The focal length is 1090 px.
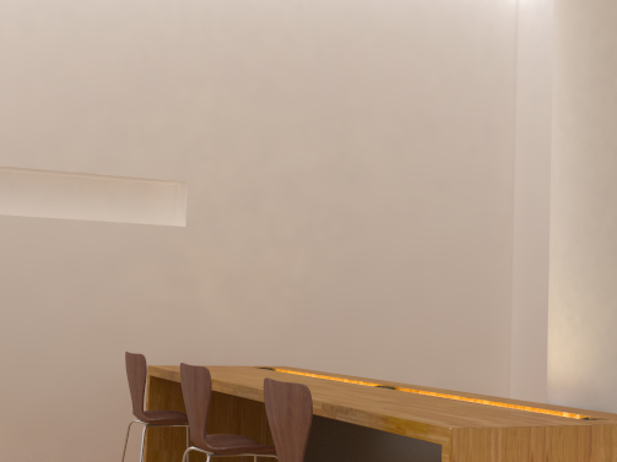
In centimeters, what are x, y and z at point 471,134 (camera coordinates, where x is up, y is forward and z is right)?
(64, 711, 107)

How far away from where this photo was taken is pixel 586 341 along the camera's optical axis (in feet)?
11.8

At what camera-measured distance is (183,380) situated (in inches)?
169

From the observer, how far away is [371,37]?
686cm

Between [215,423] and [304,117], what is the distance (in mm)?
1974

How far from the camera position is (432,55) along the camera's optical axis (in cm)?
703

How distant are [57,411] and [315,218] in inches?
73.3

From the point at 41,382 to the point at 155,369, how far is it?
0.78m

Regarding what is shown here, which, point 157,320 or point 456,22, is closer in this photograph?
point 157,320

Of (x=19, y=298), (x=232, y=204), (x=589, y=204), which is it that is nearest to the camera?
(x=589, y=204)

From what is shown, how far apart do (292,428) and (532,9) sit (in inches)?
184

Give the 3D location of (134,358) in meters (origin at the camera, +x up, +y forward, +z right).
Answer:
(-0.60, 5.19, -0.81)

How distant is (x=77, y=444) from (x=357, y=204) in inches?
85.4

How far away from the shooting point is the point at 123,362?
6162mm

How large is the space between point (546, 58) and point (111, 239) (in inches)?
117

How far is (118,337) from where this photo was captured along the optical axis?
20.2 feet

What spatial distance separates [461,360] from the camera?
698 cm

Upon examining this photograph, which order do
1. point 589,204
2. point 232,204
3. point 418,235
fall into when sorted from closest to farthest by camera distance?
point 589,204
point 232,204
point 418,235

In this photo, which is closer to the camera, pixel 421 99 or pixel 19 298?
pixel 19 298

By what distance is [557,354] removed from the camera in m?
3.69

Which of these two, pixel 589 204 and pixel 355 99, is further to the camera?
pixel 355 99

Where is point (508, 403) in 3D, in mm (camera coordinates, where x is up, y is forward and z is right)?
(-589, 3657, 680)

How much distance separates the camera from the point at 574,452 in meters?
2.93
